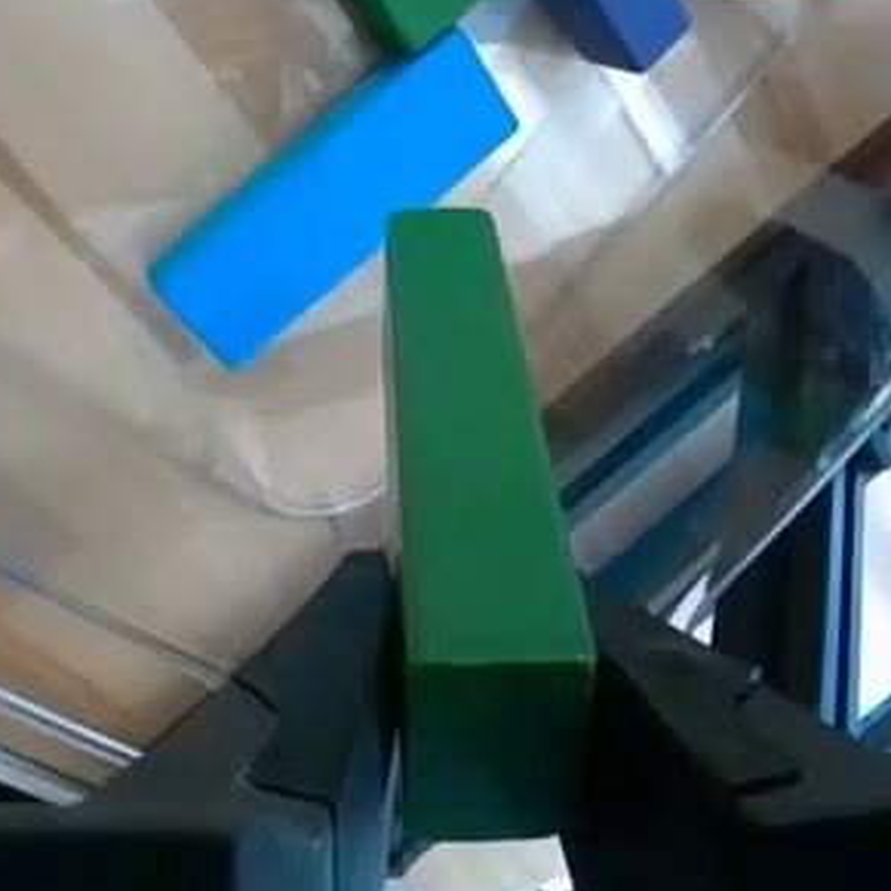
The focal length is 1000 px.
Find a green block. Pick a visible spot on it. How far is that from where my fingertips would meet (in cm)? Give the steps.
Where the fingertips would meet: at (467, 598), depth ≈ 10.9 cm
Green block: at (493, 603), depth ≈ 7.9 cm
Forward = object depth − fingertip depth = 7.9 − 10.9 = -3.0 cm
Right of the fingertips ≈ -0.1 cm
Down from the fingertips ≈ -0.5 cm
Straight-line distance = √(forward² + right² + down²) = √((-3.0)² + (-0.1)² + (-0.5)²) = 3.0 cm
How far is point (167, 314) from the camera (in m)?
0.205
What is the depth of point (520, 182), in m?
0.220
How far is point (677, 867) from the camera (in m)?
0.072
